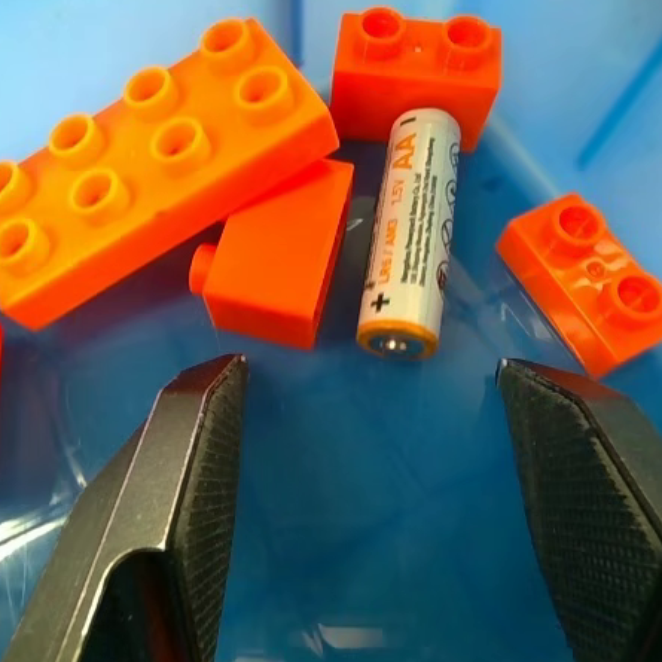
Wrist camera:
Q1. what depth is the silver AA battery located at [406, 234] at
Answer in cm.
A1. About 10 cm.

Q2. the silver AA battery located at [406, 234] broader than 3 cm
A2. No.

